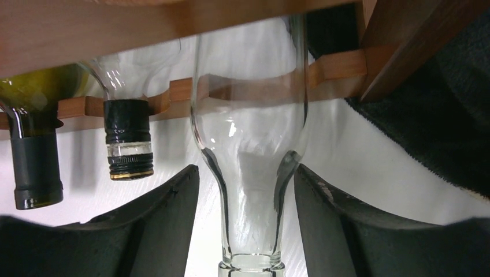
Question: If a pan meant to centre the black cap at x=38, y=191 went the wrong way, which edge of the view would the black cap at x=38, y=191 drift toward, right or left?
Answer: left

Question: Should a hand pushing the black cap at x=38, y=191 toward the gripper rest on its right side, camera's view?
Answer: no

Question: Of the two upright gridlines in a rule-of-thirds overlay, which one, left or right, is more distant from the wine bottle at x=33, y=90?
Answer: right

